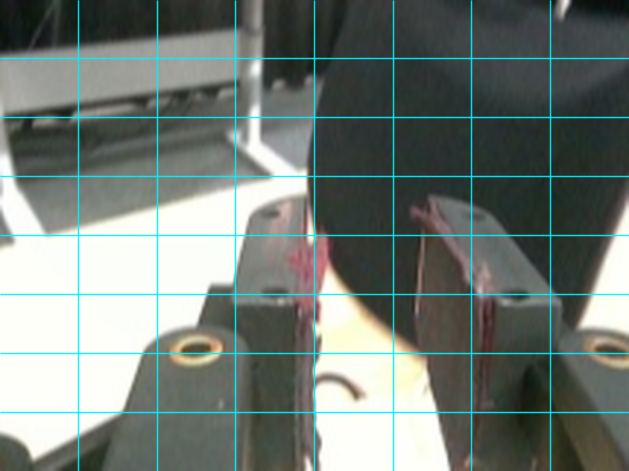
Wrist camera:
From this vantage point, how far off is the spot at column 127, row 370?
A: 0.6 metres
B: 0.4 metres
B
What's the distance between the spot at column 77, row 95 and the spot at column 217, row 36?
0.4 metres
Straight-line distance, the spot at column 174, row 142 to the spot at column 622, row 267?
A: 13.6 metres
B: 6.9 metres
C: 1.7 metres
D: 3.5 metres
C
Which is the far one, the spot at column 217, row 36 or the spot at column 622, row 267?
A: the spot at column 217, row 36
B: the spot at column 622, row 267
A
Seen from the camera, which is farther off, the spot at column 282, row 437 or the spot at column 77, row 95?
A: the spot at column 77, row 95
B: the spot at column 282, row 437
A
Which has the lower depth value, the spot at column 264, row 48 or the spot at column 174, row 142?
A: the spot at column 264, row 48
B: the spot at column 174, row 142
B
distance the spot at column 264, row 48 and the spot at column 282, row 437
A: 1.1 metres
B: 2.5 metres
B
